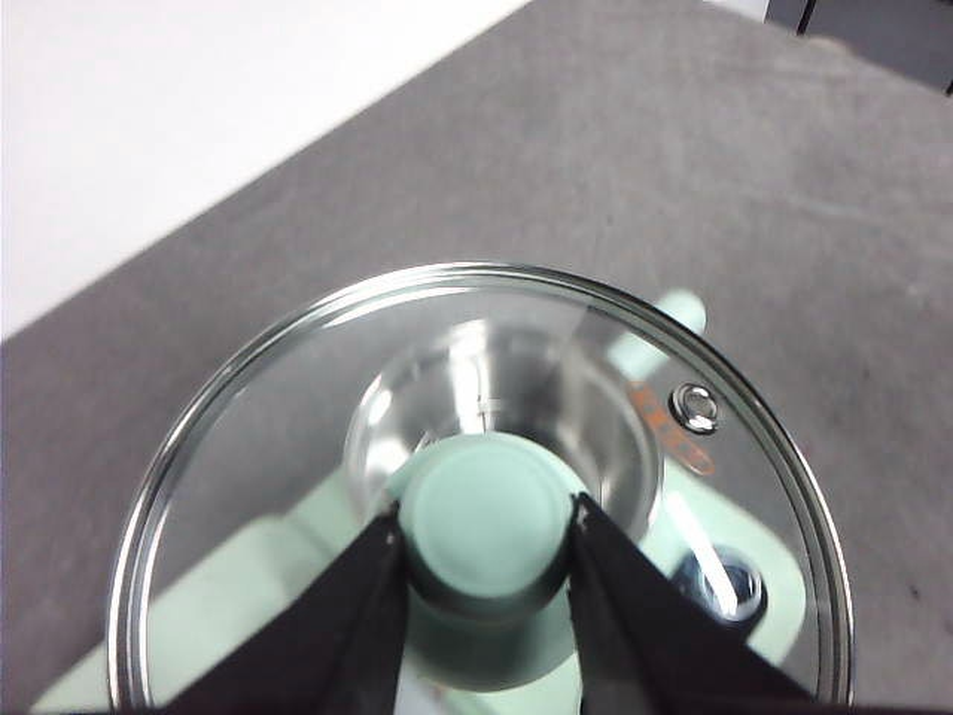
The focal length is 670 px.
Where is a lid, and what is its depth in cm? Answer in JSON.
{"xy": [660, 450], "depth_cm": 17.4}
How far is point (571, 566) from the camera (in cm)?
10.4
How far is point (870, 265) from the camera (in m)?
0.58
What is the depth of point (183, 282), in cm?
57.5
